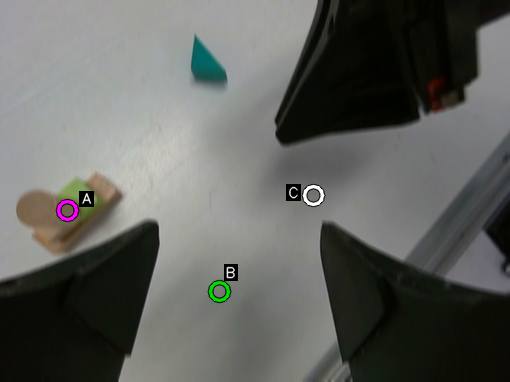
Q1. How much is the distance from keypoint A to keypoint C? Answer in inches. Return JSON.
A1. {"estimate_in": 9}

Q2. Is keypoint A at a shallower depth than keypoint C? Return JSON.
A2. {"estimate": true}

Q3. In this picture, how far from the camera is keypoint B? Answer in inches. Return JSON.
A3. {"estimate_in": 12}

